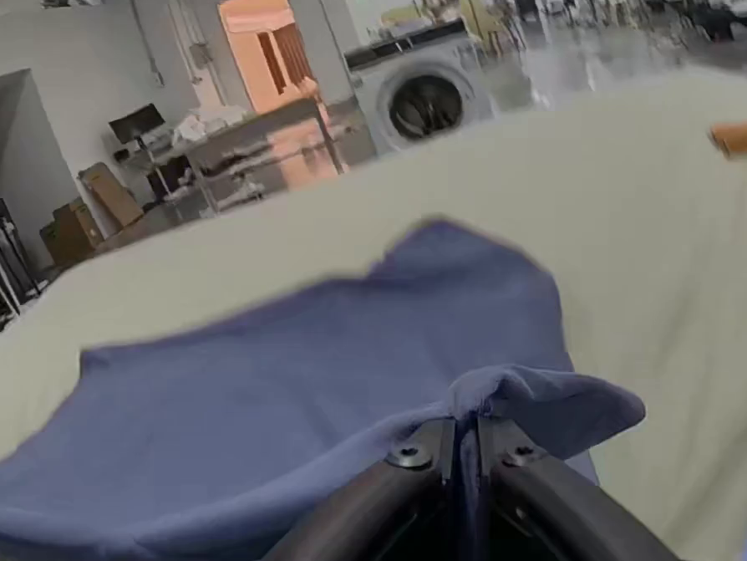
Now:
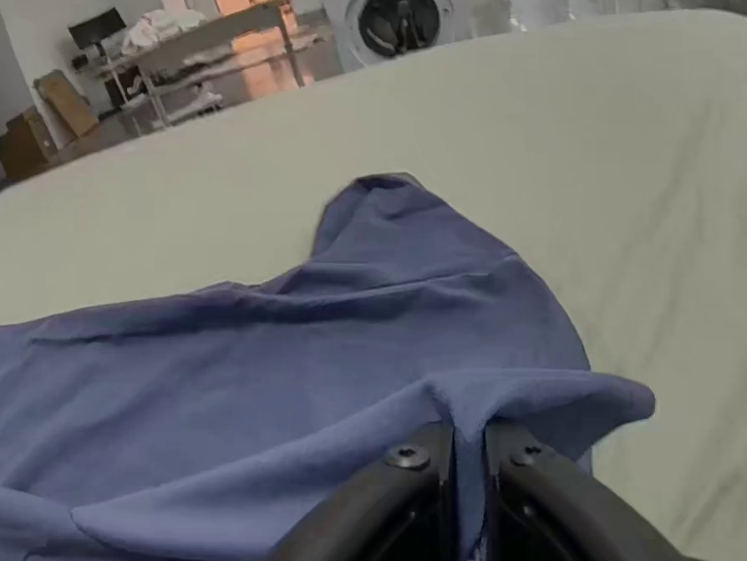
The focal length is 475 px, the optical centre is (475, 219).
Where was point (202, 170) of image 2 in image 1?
[278, 236]
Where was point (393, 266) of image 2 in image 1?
[439, 273]
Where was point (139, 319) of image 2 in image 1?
[253, 327]
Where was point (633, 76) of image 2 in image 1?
[615, 134]
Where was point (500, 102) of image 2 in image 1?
[512, 166]
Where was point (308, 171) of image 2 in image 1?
[368, 228]
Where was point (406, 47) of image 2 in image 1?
[433, 128]
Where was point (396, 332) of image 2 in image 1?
[443, 309]
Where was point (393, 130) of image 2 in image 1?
[431, 194]
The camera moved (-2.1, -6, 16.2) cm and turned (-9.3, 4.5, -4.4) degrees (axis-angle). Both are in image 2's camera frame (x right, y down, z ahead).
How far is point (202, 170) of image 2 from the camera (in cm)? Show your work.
In image 1: (278, 236)
Lens distortion: too large to triangulate
Depth ≈ 62.1 cm
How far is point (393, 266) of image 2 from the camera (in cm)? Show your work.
In image 1: (439, 273)
Lens distortion: small
Corrected for the turn = (439, 273) rotated by (9.3, -4.5, 4.4) degrees = (400, 191)
Parallax in y = 191 - 266 = -75 px
Pixels from centre = 191 - 219 = -28 px
Depth = (focal length × move down - pixels from centre × move ahead) / parallax = (475 × (-6) - (-28) × 16.2) / (-75) = (-2850 - (-453.6)) / (-75) = -2396.4 / (-75) = 32.0 cm
